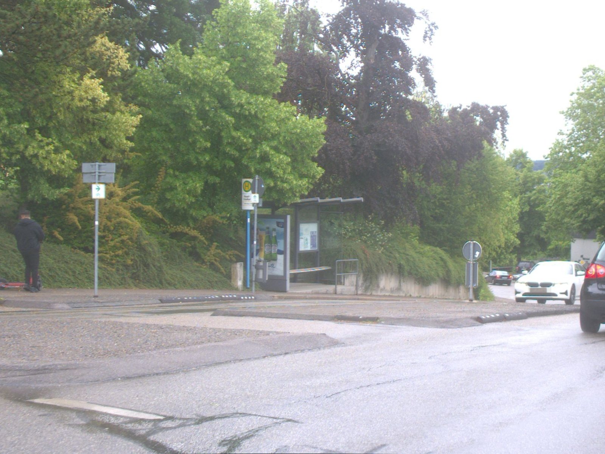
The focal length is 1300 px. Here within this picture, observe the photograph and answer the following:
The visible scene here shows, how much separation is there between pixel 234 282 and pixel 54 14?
1094 centimetres

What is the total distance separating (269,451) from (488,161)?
161 feet

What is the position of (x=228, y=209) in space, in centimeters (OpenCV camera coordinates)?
(-221, -50, 3850)

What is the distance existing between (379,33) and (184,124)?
11.9 meters

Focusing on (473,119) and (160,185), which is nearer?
(160,185)

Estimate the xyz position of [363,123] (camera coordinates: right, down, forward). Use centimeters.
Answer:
(226, -380, 4811)

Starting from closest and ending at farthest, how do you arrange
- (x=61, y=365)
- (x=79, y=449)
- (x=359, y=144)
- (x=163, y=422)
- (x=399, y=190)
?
1. (x=79, y=449)
2. (x=163, y=422)
3. (x=61, y=365)
4. (x=359, y=144)
5. (x=399, y=190)

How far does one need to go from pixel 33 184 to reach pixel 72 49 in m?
4.08

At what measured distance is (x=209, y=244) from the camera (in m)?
38.4

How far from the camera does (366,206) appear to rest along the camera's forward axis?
4758cm

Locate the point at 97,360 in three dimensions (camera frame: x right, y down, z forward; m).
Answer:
(-1.97, 1.27, 12.45)

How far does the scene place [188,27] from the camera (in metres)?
45.4

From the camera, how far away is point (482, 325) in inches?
802

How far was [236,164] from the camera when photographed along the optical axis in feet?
124

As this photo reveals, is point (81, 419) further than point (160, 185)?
No

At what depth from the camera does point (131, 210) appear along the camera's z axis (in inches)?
1312

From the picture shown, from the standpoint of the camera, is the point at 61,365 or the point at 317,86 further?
the point at 317,86

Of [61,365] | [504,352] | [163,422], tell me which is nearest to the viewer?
[163,422]

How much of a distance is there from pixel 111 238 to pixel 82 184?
5.28 ft

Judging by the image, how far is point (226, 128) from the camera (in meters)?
37.7

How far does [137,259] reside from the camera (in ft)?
109

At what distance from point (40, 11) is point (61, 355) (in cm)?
2139

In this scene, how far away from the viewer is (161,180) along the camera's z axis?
38.5 m
